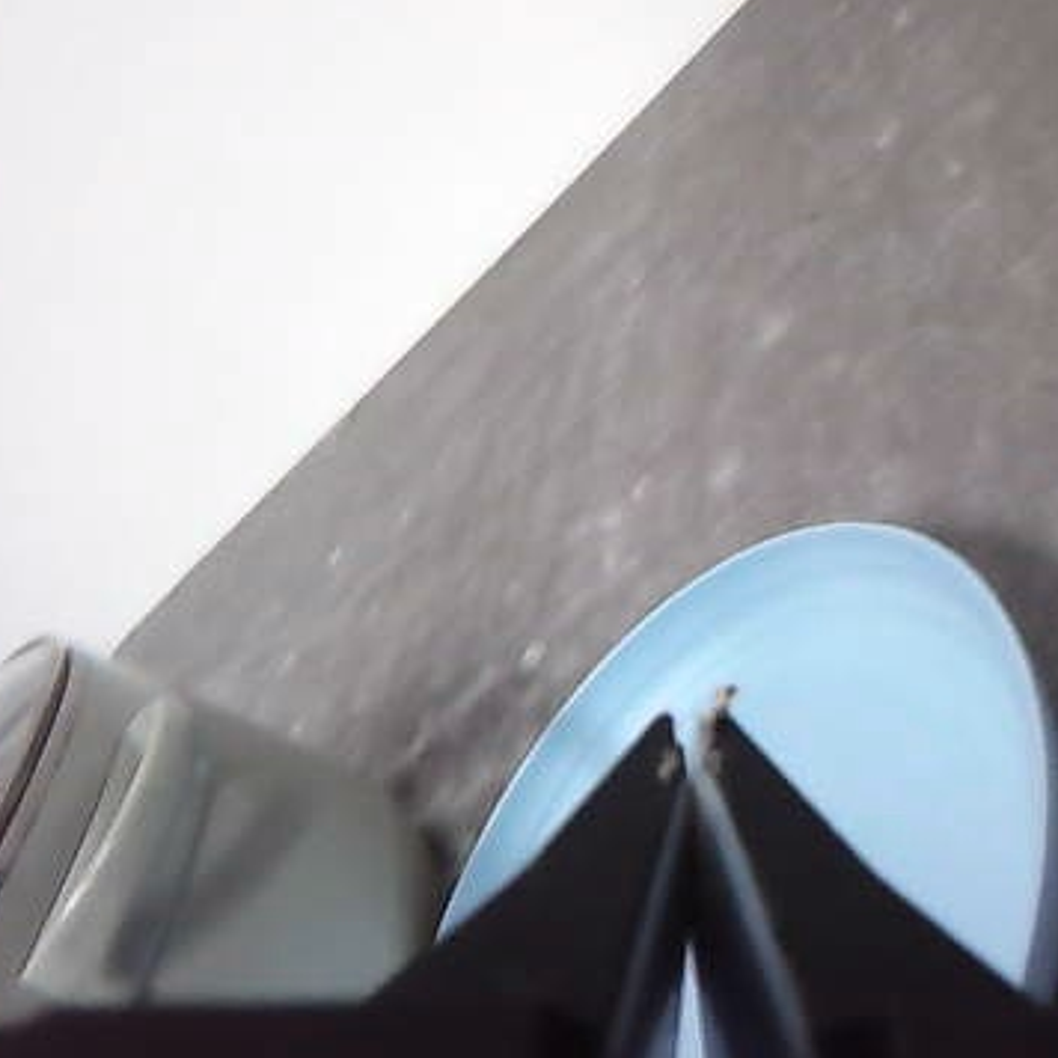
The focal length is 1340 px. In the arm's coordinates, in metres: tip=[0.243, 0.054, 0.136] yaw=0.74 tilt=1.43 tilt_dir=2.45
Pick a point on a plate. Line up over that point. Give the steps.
Plate: at (907, 702)
Where the gripper would land: right of the image
Error right in the image ≈ -0.043 m
Error up in the image ≈ 0.131 m
Image right, in the arm's axes = (cos(yaw), sin(yaw)) = (cos(0.74), sin(0.74)) = (0.738, 0.674)
Image up, in the arm's axes = (-sin(yaw), cos(yaw)) = (-0.674, 0.738)
Move = error right × image right + error up × image up = -0.043 × (0.738, 0.674) + 0.131 × (-0.674, 0.738) = (-0.120, 0.068) m
New position = tip + move = (0.243, 0.054) + (-0.120, 0.068) = (0.123, 0.122) m
Length of the move = √((-0.120)² + 0.068²) = 0.138 m
Lined up before moving (within 0.02 m)? 0.138 ≥ 0.02, so no
